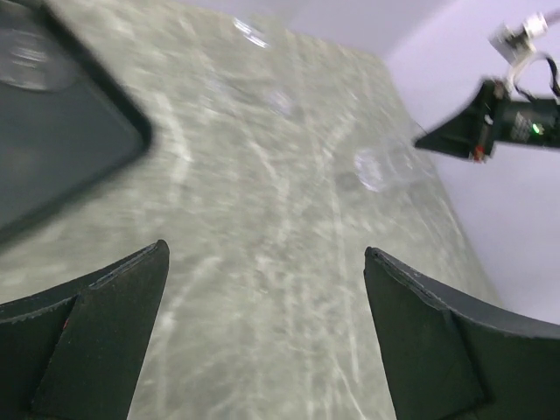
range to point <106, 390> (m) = 0.099
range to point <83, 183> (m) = 0.337
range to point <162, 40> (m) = 0.468
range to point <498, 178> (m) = 0.751
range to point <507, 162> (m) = 0.732
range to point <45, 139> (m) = 0.331
